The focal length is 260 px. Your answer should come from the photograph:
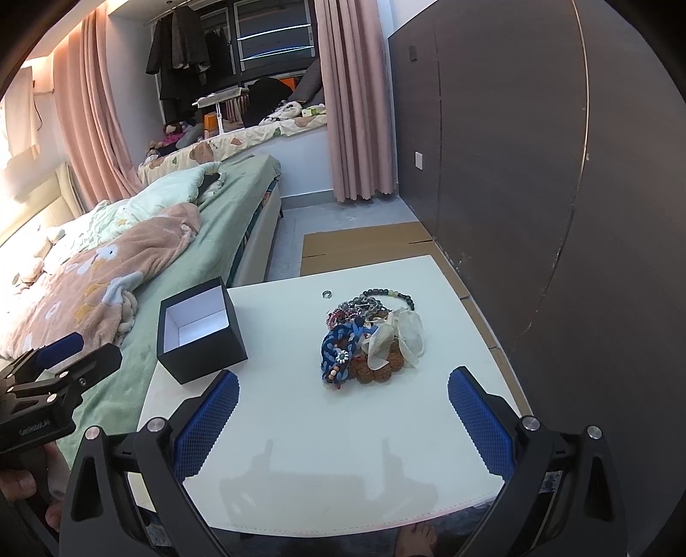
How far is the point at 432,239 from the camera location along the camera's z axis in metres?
1.320

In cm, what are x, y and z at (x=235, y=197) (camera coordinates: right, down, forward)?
(-39.6, -35.4, 87.0)

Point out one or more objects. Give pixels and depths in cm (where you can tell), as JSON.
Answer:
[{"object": "small ring", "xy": [326, 294]}, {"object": "black box", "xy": [200, 330]}, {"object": "white table", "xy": [343, 450], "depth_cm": 21.9}, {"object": "dark panelled wall", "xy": [557, 193], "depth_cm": 42.6}]

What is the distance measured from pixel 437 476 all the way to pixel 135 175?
7.768ft

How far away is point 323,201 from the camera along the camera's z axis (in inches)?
72.40

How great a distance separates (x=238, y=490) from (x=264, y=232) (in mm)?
1079

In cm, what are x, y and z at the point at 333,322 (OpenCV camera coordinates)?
(-1.2, 3.6, 32.4)

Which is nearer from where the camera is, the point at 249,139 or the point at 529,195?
the point at 529,195

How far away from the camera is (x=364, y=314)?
0.998 feet

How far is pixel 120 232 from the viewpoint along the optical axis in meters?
0.715

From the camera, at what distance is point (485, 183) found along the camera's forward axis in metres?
0.726

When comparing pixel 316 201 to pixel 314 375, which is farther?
pixel 316 201

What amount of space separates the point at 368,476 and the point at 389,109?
1.790 meters

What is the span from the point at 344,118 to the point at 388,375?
1566 mm

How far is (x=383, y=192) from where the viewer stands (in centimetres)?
171.3

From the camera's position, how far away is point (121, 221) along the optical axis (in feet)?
2.437

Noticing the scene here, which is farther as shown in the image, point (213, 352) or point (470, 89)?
point (470, 89)

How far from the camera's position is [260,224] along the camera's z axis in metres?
1.078
